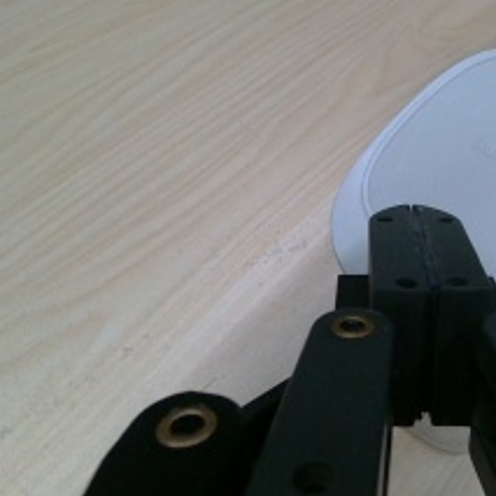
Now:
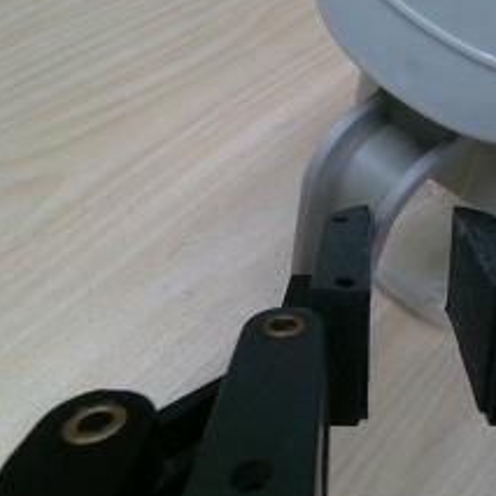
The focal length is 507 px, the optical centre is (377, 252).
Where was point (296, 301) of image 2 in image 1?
on the gripper
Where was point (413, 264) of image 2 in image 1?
hidden
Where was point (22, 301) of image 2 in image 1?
[79, 446]
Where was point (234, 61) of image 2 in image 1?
[250, 182]
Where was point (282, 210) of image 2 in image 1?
[300, 336]
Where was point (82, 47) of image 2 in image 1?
[115, 181]
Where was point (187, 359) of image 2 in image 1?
hidden
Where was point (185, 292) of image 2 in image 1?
hidden
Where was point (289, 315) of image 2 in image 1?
on the gripper
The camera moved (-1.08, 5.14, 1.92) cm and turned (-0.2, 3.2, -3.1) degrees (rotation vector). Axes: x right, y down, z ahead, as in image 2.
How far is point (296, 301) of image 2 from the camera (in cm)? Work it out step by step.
Match in image 1: it moves with the camera, so can't triangulate
Depth by eye ≈ 9.0 cm
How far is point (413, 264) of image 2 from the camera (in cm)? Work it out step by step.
Match in image 1: hidden, so can't triangulate
Depth by eye ≈ 20.0 cm
